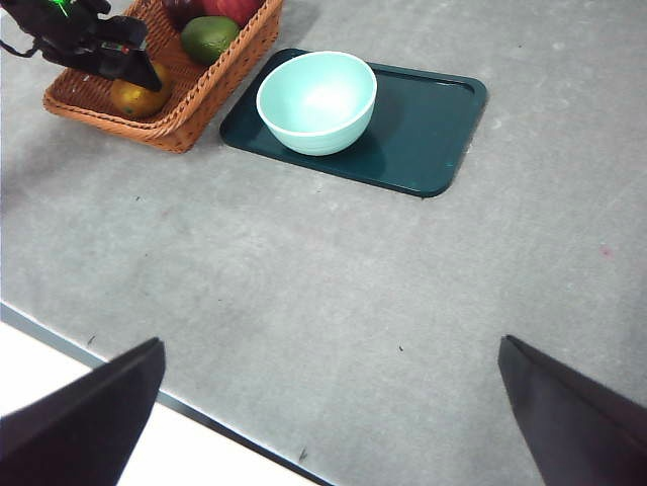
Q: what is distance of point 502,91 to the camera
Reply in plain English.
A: From the viewpoint of this photo, point 502,91 is 493 mm away.
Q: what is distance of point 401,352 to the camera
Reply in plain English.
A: From the viewpoint of this photo, point 401,352 is 360 mm away.
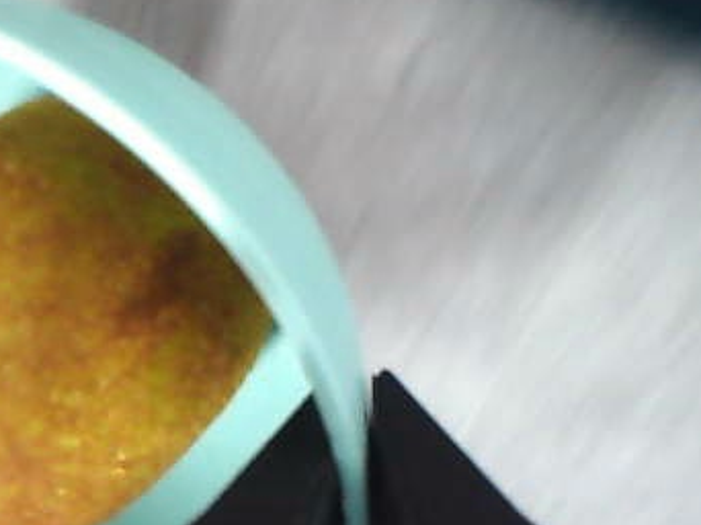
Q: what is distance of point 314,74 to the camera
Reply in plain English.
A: From the viewpoint of this photo, point 314,74 is 191 mm away.
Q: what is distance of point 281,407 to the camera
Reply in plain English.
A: From the viewpoint of this photo, point 281,407 is 157 mm away.
